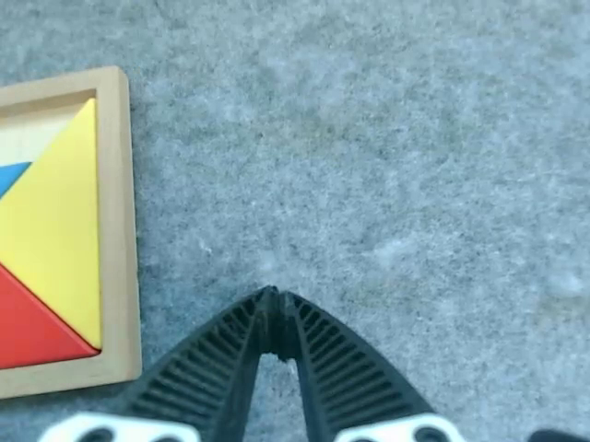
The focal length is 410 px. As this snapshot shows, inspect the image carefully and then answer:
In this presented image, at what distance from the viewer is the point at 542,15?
0.531 ft

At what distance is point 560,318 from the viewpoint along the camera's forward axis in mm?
136

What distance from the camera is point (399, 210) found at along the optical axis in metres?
0.150

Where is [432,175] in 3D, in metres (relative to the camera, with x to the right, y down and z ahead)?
(0.046, -0.017, 0.151)

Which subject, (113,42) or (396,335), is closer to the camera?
(396,335)

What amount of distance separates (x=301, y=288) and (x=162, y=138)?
0.268 ft

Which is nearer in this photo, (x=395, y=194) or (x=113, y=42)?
(x=395, y=194)

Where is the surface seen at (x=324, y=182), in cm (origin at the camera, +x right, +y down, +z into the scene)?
(0.7, -1.4, 15.5)

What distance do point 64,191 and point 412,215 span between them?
127mm

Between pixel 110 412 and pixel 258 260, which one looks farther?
pixel 258 260

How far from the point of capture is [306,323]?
0.358 feet

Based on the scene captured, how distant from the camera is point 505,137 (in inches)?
5.97

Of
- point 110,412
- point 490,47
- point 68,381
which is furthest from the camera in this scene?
point 490,47

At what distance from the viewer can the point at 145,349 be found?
147 millimetres

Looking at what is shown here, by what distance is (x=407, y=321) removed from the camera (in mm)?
140

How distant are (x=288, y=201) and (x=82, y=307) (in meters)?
0.080

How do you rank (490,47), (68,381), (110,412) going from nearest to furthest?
(110,412) → (68,381) → (490,47)

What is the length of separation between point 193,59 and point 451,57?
0.104 m

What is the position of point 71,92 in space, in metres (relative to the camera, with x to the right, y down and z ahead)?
(-0.093, -0.051, 0.165)

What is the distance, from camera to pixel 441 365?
136 millimetres

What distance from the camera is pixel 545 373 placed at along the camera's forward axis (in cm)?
13.2

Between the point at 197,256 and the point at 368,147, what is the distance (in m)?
0.075

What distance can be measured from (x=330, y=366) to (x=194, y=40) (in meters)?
0.146
